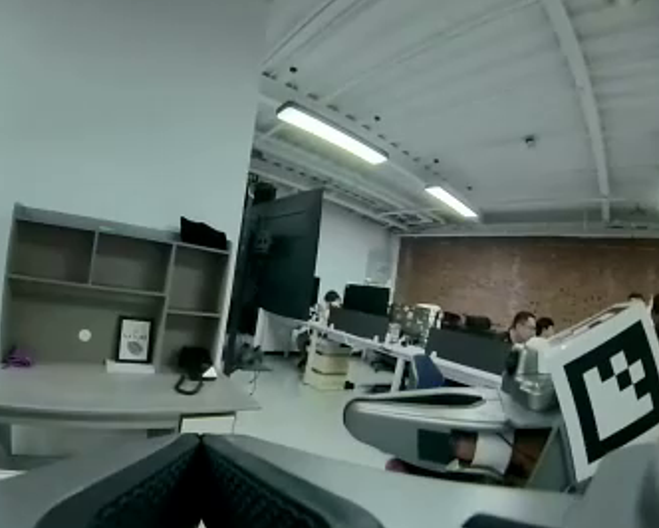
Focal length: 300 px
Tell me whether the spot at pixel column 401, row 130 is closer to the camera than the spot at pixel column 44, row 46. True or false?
False.
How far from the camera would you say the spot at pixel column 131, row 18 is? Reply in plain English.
99.2 cm.
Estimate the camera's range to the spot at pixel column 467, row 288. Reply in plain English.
Approximately 552.3 cm.
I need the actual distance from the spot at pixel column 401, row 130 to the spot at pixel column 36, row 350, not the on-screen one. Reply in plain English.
I'd say 366.6 cm.
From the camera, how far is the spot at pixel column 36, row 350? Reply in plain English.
Somewhere near 74.8 cm.
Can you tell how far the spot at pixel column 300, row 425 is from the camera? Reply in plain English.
It's roughly 242.1 cm from the lens.
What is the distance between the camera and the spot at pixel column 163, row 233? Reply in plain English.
It's 112.6 cm away.
